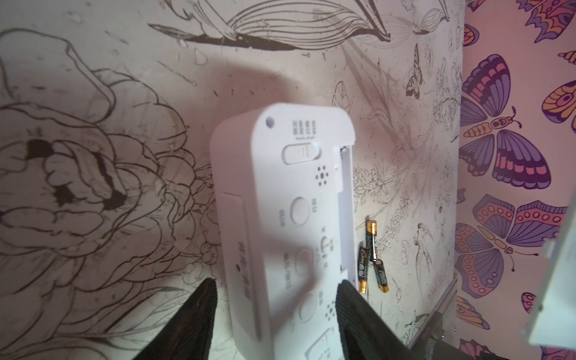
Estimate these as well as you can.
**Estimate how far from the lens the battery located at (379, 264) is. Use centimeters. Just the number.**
24.2

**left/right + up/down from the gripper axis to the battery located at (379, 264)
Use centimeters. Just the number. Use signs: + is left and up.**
(-12.1, -10.9)

